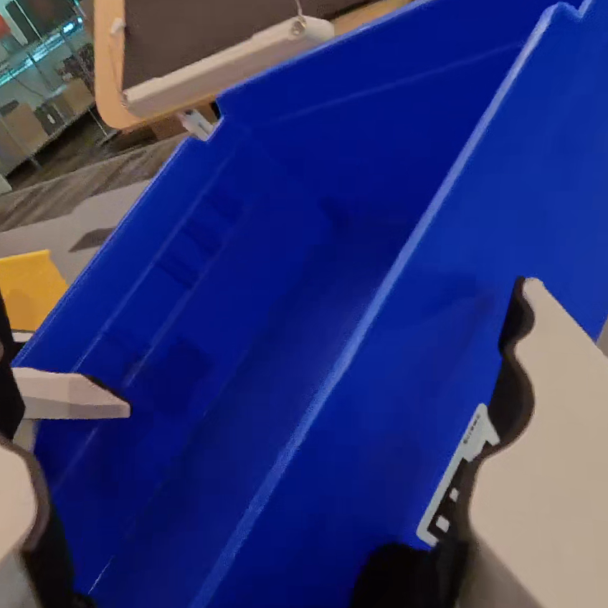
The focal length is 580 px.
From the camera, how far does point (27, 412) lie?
8.89 inches

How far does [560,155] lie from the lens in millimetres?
167

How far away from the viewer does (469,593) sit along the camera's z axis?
7.3cm

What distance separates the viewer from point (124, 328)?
279mm

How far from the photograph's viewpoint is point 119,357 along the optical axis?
277 millimetres

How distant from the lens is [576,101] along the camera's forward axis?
6.66 inches

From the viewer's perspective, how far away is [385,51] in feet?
0.782

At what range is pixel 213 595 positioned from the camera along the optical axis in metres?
0.101

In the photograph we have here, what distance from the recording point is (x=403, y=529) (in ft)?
0.449
